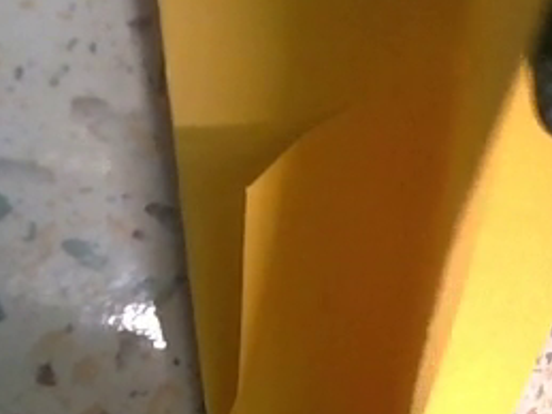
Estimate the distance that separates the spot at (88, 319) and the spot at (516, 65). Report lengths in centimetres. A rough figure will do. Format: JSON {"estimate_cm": 5}
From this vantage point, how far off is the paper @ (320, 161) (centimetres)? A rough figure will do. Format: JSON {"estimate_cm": 8}
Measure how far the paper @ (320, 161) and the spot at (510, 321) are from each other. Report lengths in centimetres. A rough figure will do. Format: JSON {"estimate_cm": 4}
